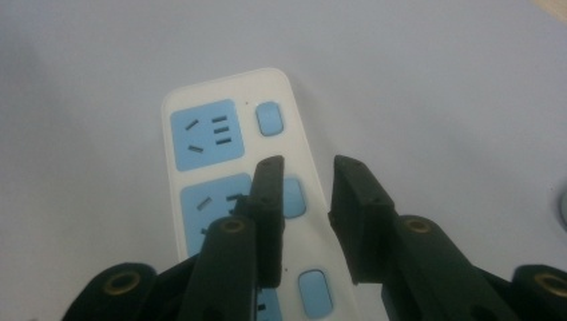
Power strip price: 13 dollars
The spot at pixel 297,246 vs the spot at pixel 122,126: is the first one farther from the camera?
no
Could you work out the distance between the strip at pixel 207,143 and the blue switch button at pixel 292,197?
5.0 centimetres
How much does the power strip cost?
13 dollars
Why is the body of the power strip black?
It's white, not black.
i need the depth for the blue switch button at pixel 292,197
13.4 centimetres
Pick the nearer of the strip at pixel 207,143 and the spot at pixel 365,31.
the strip at pixel 207,143
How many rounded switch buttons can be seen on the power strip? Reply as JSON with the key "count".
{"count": 3}
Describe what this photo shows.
A white power strip with blue socket panels and blue switches lies on a plain pale surface. The black fingers of a gripper reach in from the bottom, partly covering the strip.
